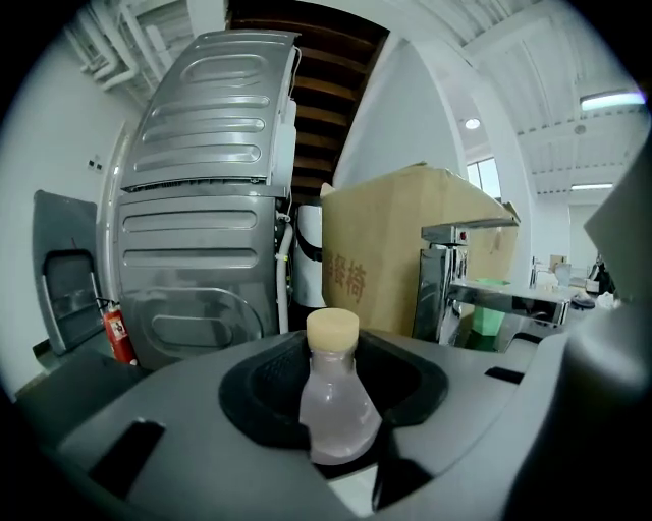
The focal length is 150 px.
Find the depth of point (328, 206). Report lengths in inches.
20.1 inches.

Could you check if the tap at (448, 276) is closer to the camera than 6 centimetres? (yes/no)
No.

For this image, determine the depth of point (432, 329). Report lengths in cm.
14.5 centimetres.

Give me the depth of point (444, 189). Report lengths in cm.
18.5 centimetres.

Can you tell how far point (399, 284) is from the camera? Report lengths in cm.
24.3 centimetres.

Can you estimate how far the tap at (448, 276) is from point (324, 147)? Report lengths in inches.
71.4 inches.

